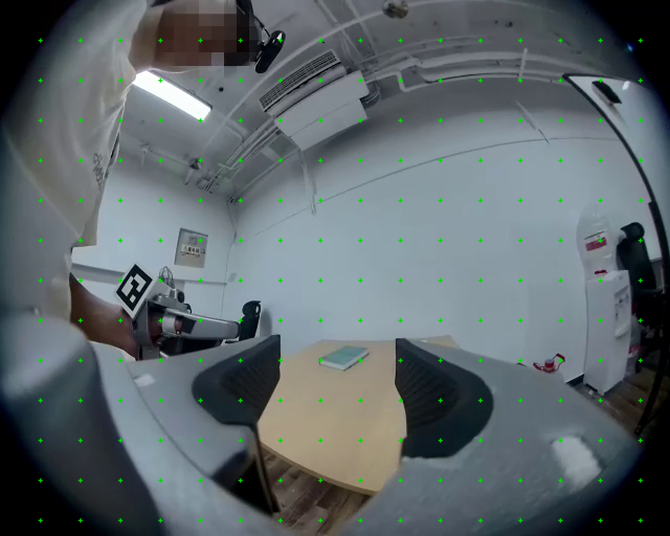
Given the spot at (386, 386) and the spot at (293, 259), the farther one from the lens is the spot at (293, 259).
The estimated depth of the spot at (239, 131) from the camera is 1.4 m.
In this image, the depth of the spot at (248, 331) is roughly 1.4 m.
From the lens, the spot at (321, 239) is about 1.5 m away.
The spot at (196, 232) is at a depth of 1.9 m.
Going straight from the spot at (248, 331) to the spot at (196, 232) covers 1.7 m.
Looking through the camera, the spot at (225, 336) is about 0.2 m away.
